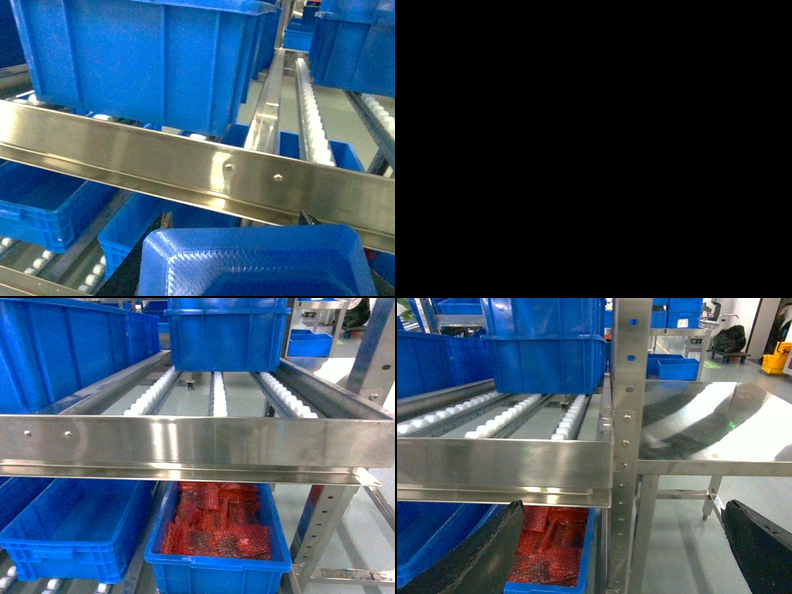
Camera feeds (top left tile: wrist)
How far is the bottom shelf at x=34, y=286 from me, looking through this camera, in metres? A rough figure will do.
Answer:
0.77 metres
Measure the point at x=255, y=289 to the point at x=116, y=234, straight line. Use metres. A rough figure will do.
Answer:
0.76 metres
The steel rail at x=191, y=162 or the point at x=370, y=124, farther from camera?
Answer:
the point at x=370, y=124
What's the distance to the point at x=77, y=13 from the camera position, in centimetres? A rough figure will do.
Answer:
37 centimetres
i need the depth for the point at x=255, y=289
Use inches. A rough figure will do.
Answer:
2 inches
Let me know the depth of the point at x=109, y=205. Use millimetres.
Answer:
1045 millimetres
